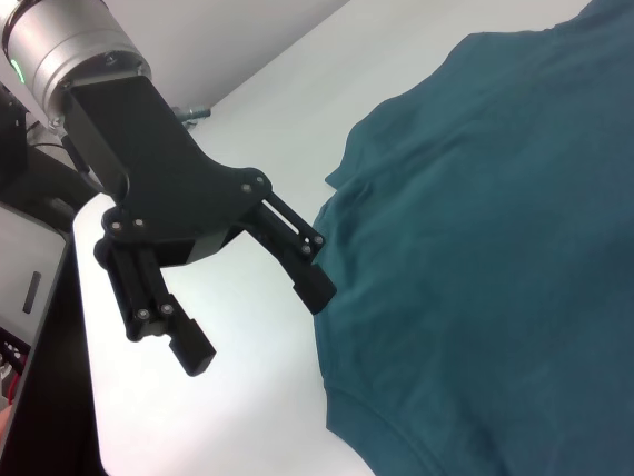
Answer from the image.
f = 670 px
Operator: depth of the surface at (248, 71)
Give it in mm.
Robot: 806 millimeters
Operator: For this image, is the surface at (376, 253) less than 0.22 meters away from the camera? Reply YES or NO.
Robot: NO
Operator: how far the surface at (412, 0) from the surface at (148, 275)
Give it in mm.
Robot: 522 millimeters
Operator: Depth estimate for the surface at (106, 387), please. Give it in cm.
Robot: 51.6 centimeters
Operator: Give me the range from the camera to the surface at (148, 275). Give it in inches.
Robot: 10.1 inches
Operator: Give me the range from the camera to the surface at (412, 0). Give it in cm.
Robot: 68.5 centimeters
